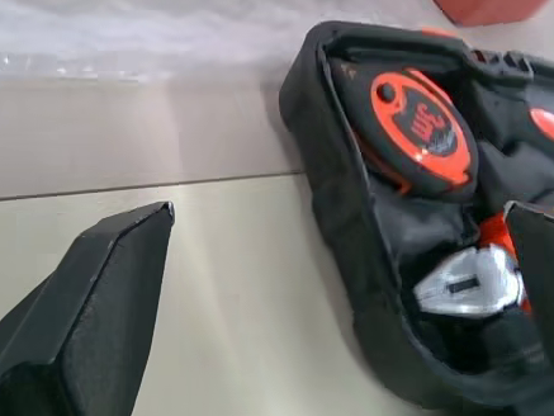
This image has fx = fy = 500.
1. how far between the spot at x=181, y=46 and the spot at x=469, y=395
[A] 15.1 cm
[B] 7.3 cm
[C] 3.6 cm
[A] 15.1 cm
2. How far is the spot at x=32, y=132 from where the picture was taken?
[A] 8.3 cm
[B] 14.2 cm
[B] 14.2 cm
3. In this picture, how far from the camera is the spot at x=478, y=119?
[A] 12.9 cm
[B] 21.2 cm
[B] 21.2 cm
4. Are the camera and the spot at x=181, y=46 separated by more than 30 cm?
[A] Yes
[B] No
[B] No
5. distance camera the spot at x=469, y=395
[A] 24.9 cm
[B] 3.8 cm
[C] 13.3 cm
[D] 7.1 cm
[C] 13.3 cm
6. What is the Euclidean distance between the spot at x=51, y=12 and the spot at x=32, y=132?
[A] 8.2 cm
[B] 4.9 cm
[B] 4.9 cm
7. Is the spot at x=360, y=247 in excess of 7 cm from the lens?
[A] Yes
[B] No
[A] Yes
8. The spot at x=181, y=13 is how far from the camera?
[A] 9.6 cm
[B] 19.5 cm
[B] 19.5 cm
